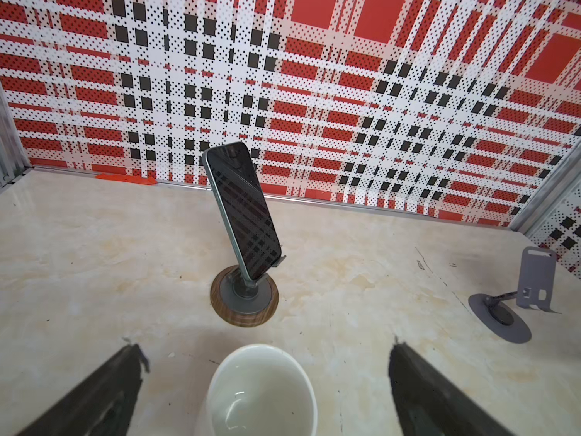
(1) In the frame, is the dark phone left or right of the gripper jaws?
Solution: Left.
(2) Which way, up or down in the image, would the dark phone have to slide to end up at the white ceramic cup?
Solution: Down.
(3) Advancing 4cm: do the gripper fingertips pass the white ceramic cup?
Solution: Nope.
